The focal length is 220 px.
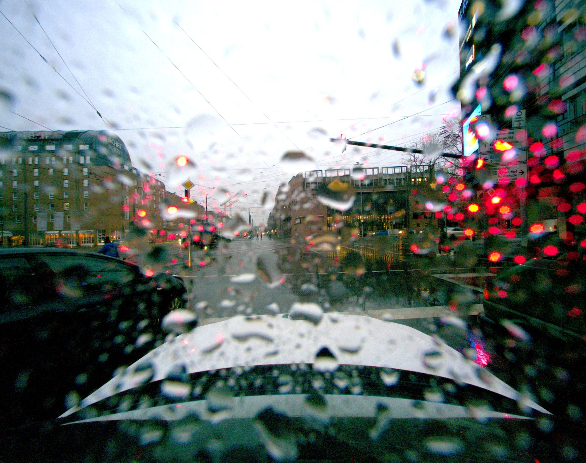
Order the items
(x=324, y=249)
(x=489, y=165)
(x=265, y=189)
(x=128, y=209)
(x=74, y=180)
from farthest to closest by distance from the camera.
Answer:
1. (x=128, y=209)
2. (x=74, y=180)
3. (x=324, y=249)
4. (x=265, y=189)
5. (x=489, y=165)

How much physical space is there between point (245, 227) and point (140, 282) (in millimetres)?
55621

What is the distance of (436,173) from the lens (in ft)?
44.1

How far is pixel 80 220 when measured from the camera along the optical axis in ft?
172

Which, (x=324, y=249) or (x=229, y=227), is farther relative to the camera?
(x=324, y=249)

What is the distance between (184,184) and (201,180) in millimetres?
795

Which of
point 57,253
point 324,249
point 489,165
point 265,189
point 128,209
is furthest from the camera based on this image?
point 128,209

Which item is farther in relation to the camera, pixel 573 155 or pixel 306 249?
pixel 306 249

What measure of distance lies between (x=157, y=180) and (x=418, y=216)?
81.7m

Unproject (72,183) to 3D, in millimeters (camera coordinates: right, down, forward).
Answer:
(-53712, -10895, 52383)

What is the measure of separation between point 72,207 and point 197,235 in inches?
1818

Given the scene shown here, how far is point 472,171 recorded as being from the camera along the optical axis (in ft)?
41.1

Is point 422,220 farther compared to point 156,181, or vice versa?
point 422,220

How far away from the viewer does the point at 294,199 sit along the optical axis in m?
76.8

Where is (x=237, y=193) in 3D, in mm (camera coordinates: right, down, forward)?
(-3095, -1901, 11402)

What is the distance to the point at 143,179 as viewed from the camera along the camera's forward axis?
9.78 meters

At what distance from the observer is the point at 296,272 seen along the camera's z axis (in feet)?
27.3

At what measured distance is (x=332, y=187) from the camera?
66.6m

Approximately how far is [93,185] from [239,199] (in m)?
62.3

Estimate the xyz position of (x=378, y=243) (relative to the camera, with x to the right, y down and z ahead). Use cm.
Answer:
(1519, 246, 4091)

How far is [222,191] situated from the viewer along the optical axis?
1109 cm

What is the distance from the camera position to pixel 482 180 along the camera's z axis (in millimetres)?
12093

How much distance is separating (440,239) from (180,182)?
48.9 feet
